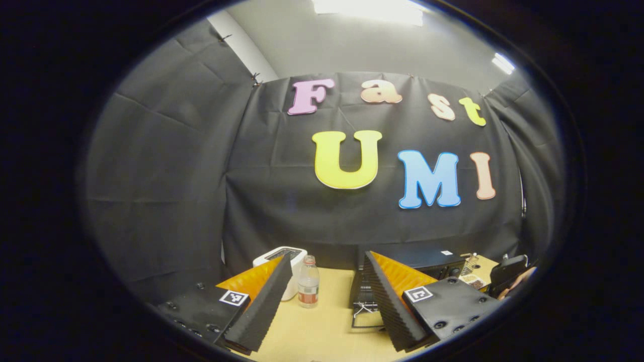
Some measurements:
Check which of the spot at (x=203, y=213) and the spot at (x=412, y=157) is farther from the camera.
(1) the spot at (x=203, y=213)
(2) the spot at (x=412, y=157)
2
Looking at this photo, what's the depth of the spot at (x=248, y=281)?
(1) 0.088 m
(2) 0.059 m
(3) 0.039 m
1
Looking at this photo, what's the depth of the spot at (x=211, y=272)?
(1) 2.159 m
(2) 0.285 m
(3) 0.560 m
(4) 1.099 m
3
Judging from the image, how far is the spot at (x=248, y=281) from the spot at (x=412, y=157)?
(1) 0.102 m
(2) 0.417 m
(3) 0.844 m
(4) 0.206 m
3
From where this photo was taken, how far away is the spot at (x=437, y=164)?
(1) 0.681 m
(2) 1.145 m
(3) 0.241 m
(4) 0.405 m
1
The spot at (x=444, y=222) is how far from the camera?
(1) 0.618 m
(2) 0.340 m
1
What's the straight distance from the spot at (x=437, y=164) over to the spot at (x=211, y=272)?
(1) 0.769 m
(2) 1.346 m
2
